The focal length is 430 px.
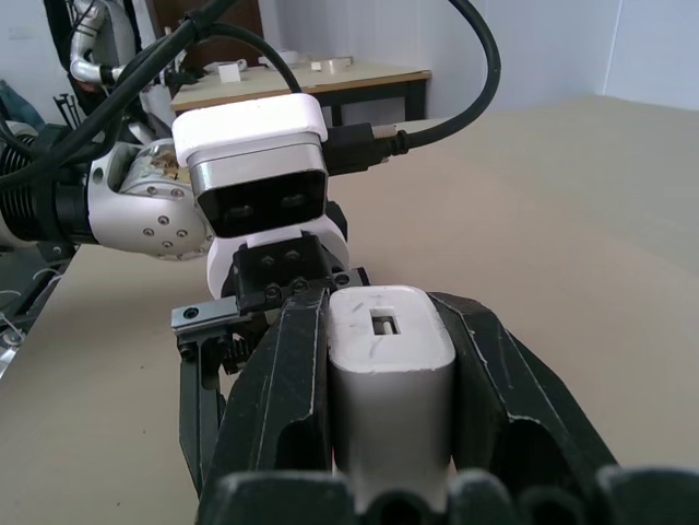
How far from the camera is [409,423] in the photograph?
0.240 feet

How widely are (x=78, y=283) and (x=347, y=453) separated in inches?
13.89

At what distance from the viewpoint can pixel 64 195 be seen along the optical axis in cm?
22.9

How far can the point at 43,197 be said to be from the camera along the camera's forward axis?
0.226 meters

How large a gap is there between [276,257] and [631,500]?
0.469 ft

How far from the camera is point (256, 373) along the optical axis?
65 millimetres

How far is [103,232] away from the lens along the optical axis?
0.236m

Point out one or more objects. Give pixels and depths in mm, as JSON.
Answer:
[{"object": "small white cube-shaped plastic charger", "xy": [390, 372], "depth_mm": 70}]

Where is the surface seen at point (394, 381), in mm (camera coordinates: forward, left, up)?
(70, -8, -19)

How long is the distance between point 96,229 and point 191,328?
0.116m

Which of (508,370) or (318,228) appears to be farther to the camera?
(318,228)

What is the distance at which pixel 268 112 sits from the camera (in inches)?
5.34

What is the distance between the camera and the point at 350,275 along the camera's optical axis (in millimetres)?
178

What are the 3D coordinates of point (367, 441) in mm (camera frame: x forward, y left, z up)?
(75, -4, -31)

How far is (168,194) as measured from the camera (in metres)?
0.232

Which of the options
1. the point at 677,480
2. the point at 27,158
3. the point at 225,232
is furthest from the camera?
the point at 27,158

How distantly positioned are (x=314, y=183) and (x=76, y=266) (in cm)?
32.9

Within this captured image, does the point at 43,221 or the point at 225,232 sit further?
the point at 43,221
